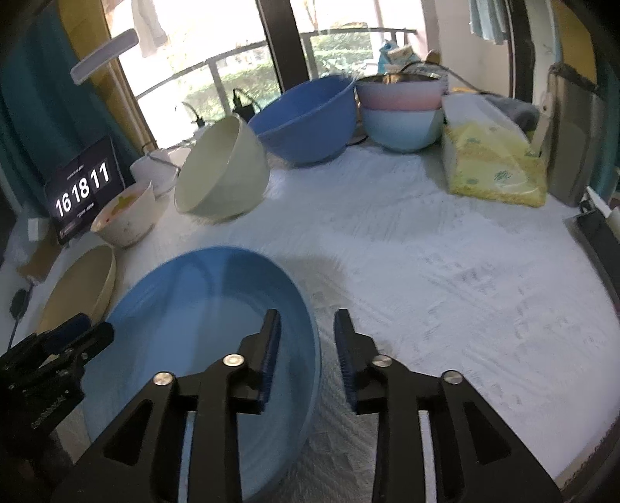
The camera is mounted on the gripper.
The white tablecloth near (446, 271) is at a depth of 15.0 centimetres.
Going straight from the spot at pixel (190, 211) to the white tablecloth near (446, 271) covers 22.6 centimetres.
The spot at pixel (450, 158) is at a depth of 19.6 centimetres.
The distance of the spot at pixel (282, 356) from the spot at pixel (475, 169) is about 22.9 centimetres.
